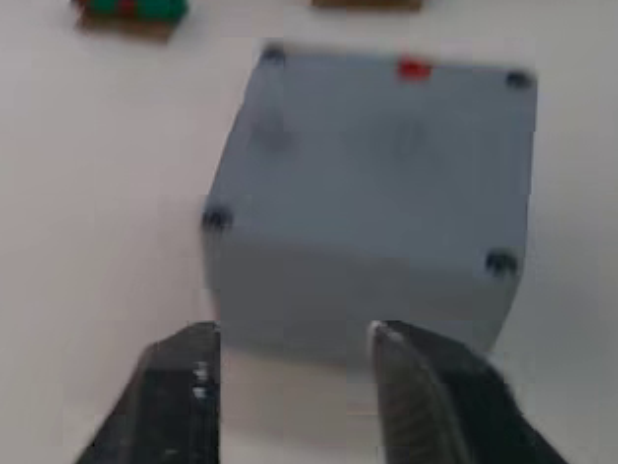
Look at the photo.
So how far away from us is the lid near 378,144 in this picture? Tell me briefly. Around 190 mm.
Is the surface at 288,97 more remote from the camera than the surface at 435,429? Yes.
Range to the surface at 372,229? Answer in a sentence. I'd say 174 mm.
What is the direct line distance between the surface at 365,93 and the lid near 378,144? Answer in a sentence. They're about 19 mm apart.
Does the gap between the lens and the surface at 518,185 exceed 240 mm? No.
